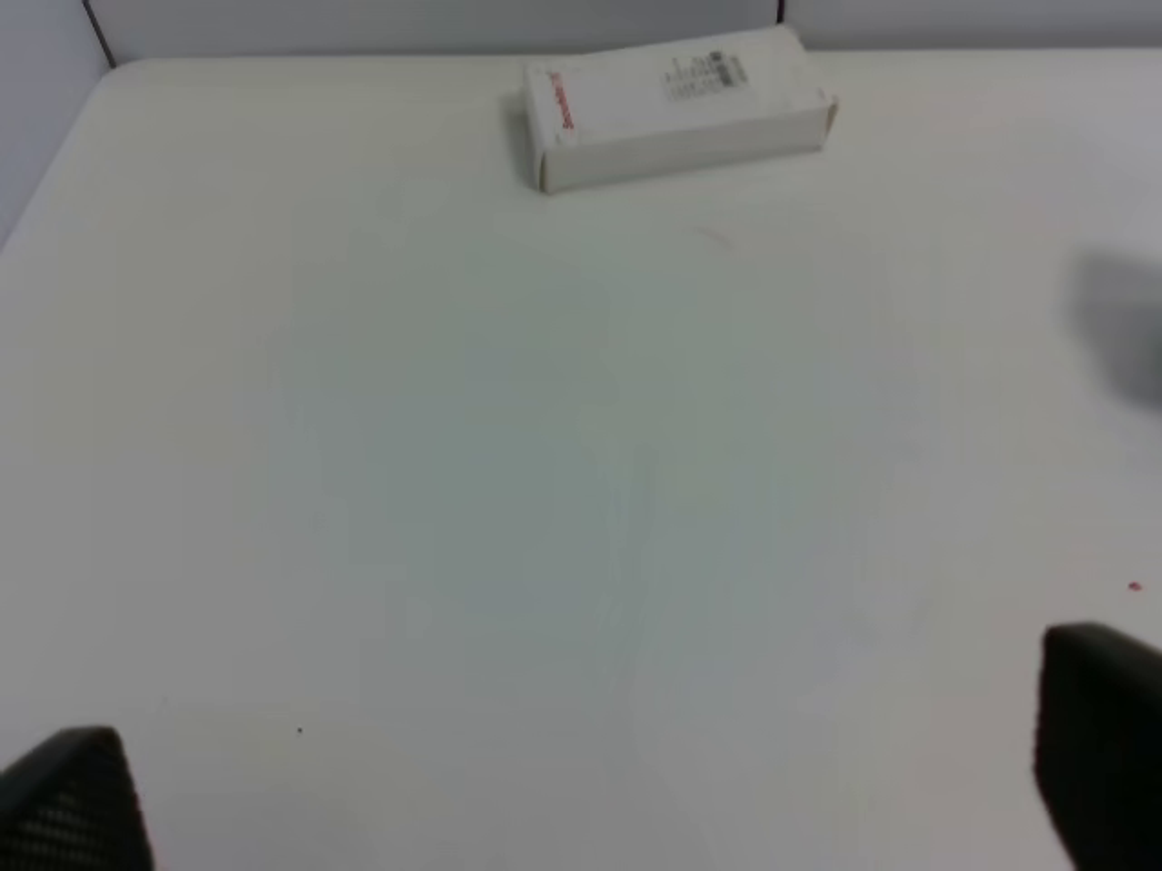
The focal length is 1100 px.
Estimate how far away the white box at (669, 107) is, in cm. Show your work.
Real size ≈ 15.7 cm
Endpoints: (528, 130), (822, 84)
Apparent size = √((822 - 528)² + (130 - 84)²) = 298 px
Distance = focal length · real size / apparent size = 1100 · 15.7 / 298 = 58.0 cm
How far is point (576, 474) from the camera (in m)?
0.460
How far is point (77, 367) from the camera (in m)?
0.508
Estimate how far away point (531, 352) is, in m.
0.507
